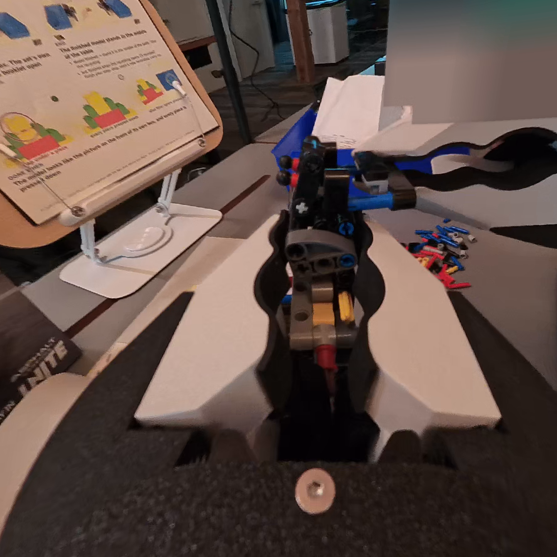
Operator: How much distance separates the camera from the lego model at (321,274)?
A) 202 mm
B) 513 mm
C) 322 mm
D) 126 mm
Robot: D) 126 mm
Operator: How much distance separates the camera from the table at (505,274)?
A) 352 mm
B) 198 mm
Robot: A) 352 mm
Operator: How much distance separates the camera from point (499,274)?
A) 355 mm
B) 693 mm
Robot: A) 355 mm
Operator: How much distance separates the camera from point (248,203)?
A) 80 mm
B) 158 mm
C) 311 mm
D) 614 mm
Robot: D) 614 mm
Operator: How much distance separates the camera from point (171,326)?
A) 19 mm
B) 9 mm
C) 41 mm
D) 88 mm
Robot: D) 88 mm
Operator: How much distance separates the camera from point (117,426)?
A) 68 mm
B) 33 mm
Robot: A) 68 mm
